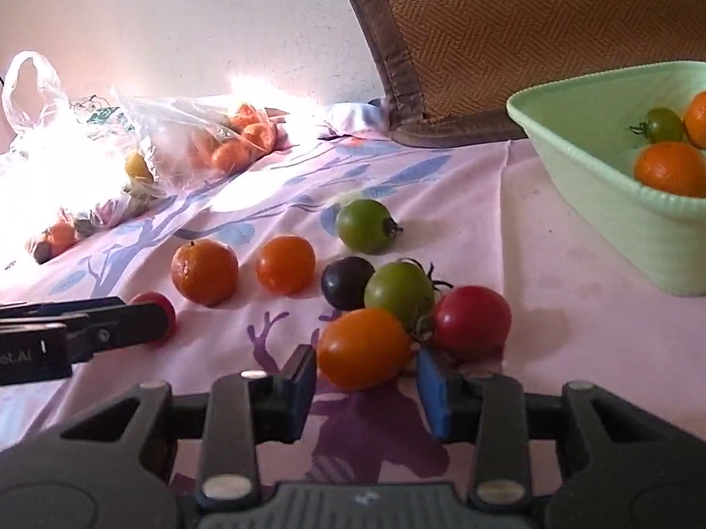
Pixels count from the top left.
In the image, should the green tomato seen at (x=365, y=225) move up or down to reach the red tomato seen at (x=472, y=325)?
down

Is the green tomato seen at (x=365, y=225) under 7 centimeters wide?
yes

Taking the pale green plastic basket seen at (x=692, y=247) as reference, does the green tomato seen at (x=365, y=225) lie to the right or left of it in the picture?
left

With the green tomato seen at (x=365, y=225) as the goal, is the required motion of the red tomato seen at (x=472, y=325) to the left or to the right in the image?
left

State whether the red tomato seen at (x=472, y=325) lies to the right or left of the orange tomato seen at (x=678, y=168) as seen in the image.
left

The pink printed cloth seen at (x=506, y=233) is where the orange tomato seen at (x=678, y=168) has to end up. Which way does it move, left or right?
left

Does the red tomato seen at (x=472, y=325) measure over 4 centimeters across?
no

